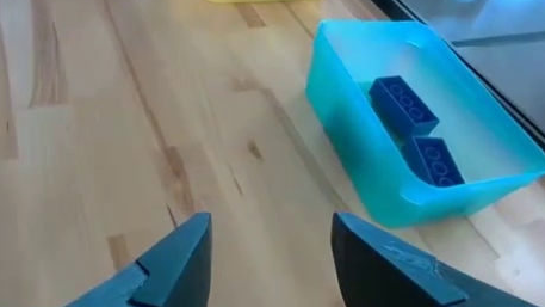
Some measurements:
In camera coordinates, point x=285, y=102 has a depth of 14.6 inches.
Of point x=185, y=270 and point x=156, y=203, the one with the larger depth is point x=156, y=203.
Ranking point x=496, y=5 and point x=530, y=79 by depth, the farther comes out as point x=496, y=5.
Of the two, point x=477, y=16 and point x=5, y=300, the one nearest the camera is point x=5, y=300.
